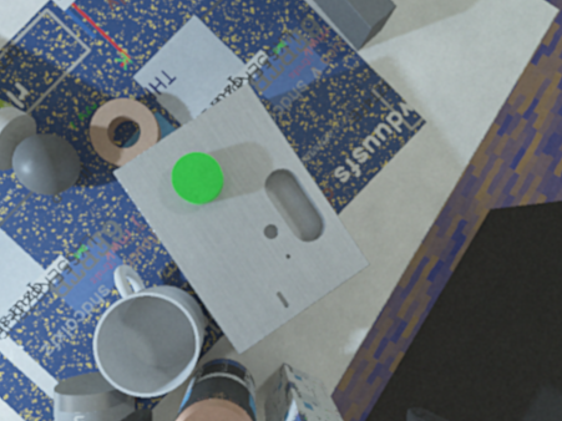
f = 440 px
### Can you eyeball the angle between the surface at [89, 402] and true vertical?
About 79 degrees

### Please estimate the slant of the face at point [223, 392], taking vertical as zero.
About 0 degrees

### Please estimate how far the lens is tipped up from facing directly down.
About 5 degrees

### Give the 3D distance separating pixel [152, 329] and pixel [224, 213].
About 15 cm

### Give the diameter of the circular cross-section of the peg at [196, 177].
About 4 cm

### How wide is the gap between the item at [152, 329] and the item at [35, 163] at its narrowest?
About 9 cm

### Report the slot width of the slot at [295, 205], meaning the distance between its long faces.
About 3 cm

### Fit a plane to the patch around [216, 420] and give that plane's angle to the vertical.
About 90 degrees

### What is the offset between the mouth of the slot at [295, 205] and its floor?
About 3 cm

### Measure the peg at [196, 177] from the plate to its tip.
About 2 cm

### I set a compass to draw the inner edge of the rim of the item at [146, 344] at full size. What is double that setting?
About 8 cm

